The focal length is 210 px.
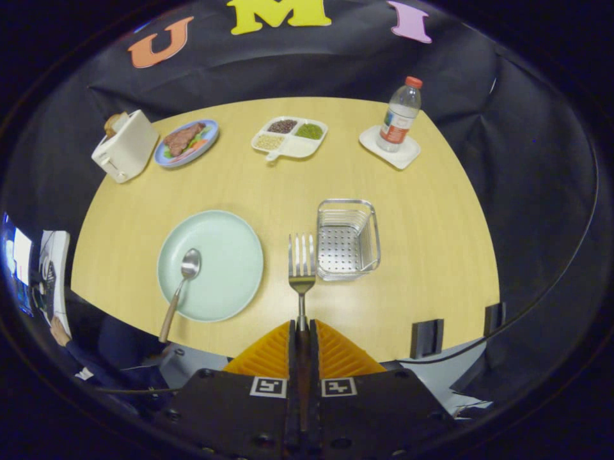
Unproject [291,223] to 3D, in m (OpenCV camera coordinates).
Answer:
(-0.027, -0.013, 0.356)

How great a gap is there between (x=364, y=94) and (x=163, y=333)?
3.259 ft

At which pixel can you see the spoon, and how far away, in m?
[190, 262], 0.320 m

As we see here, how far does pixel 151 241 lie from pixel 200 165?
23.6 cm

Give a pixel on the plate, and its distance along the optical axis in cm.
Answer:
(228,256), 32.6 cm

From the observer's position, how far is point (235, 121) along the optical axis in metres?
0.513

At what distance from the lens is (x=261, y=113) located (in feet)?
1.725

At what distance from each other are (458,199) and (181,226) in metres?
0.570

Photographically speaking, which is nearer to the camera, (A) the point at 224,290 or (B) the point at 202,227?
(A) the point at 224,290

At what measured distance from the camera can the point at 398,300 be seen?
0.280 metres

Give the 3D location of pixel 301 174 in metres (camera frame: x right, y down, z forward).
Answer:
(-0.011, -0.130, 0.404)

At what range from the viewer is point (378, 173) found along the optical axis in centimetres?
39.6

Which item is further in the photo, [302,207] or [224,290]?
[302,207]

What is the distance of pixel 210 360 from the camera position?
83.7 centimetres

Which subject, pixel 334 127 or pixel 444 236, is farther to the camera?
pixel 334 127

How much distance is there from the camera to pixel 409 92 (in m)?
0.261

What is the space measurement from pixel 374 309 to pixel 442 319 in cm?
11.8

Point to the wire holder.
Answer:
[347,239]

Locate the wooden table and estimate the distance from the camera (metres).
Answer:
(278, 186), 0.393 metres

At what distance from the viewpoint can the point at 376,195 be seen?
14.63 inches

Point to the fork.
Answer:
(301, 265)

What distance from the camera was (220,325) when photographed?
279mm
